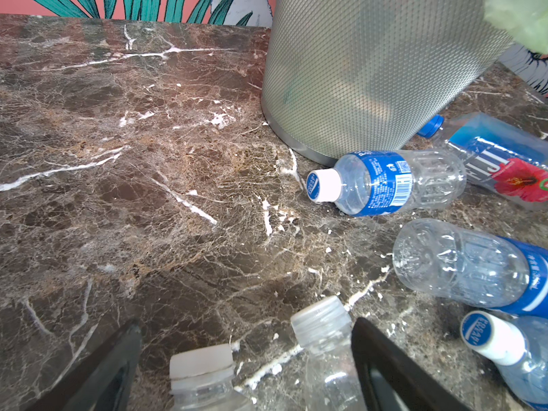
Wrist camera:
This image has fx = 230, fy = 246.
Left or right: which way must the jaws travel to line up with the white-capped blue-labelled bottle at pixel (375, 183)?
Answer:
Right
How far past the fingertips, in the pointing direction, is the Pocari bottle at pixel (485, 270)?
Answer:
77 millimeters
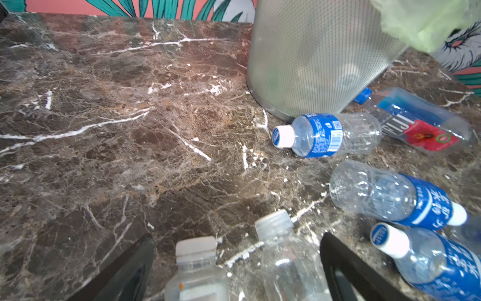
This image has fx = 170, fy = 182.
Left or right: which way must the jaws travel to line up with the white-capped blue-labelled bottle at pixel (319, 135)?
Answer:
Right
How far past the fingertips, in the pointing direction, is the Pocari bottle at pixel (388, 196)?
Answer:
92 millimeters
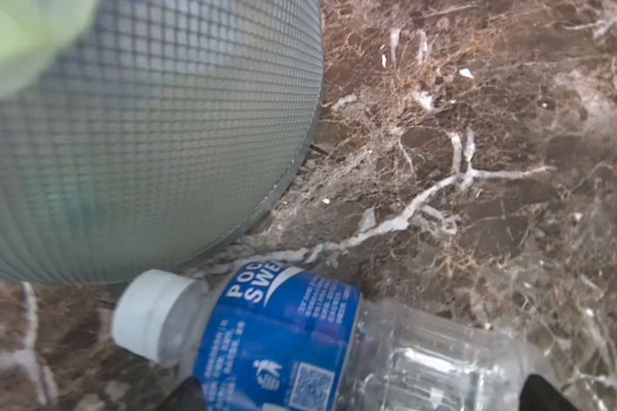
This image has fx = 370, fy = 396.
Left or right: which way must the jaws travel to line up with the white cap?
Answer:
Left
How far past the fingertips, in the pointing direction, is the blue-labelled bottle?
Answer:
50 millimeters
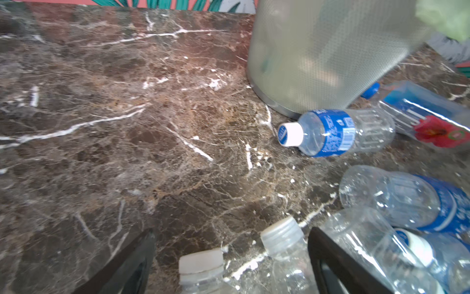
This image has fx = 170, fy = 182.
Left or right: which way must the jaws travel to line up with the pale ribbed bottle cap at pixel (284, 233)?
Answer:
Right
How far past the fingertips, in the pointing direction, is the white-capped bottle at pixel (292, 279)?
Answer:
37 millimeters
